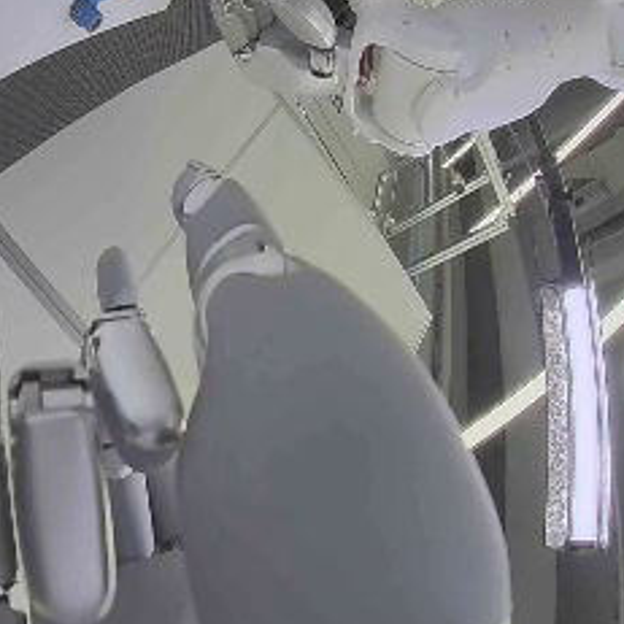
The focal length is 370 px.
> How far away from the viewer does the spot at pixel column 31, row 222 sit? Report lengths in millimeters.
685 mm
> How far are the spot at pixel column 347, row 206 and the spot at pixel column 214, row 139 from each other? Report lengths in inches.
21.6 in
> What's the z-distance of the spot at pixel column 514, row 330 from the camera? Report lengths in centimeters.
272.3 cm
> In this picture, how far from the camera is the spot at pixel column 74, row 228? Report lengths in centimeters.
77.1 cm
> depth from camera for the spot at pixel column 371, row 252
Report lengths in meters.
1.460 m
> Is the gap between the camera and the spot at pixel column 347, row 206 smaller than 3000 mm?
Yes
